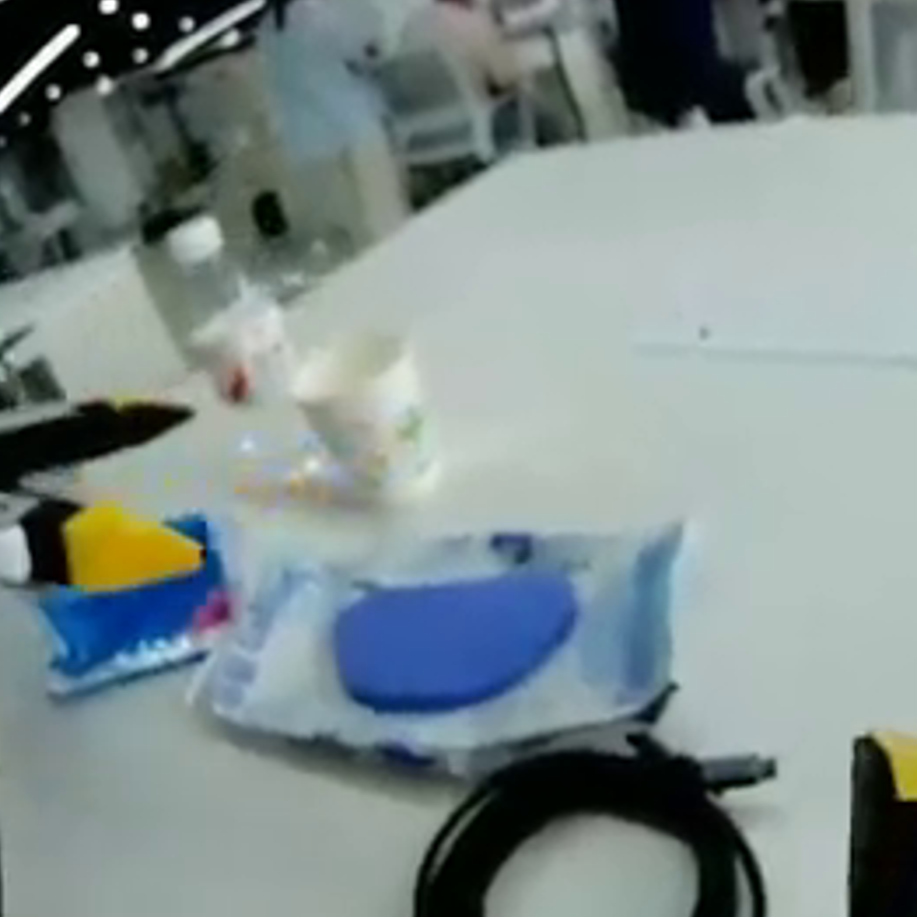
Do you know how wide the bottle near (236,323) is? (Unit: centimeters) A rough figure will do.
About 6 cm
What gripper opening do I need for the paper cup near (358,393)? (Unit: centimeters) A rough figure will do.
About 6 cm
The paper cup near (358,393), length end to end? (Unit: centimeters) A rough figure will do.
About 10 cm
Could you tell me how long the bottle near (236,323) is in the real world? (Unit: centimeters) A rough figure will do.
About 11 cm
